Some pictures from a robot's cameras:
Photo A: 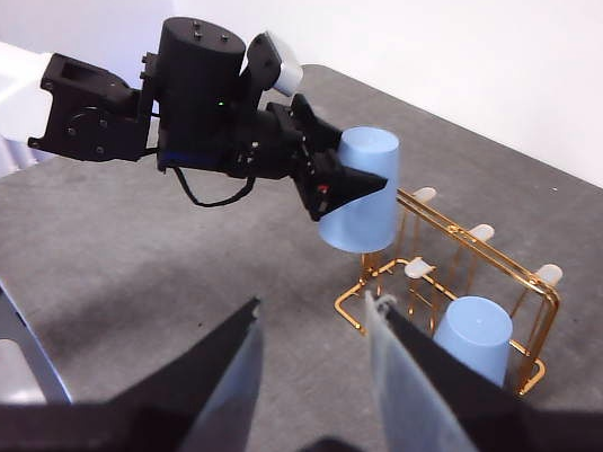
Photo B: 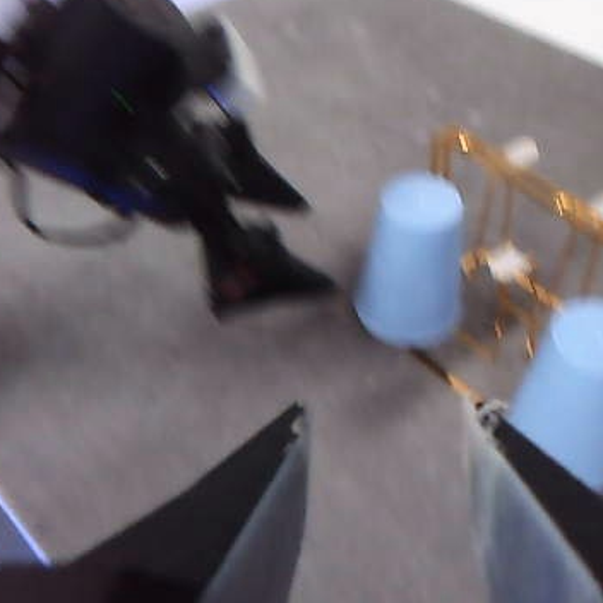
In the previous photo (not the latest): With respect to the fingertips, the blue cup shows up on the right side of the frame.
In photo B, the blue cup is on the right.
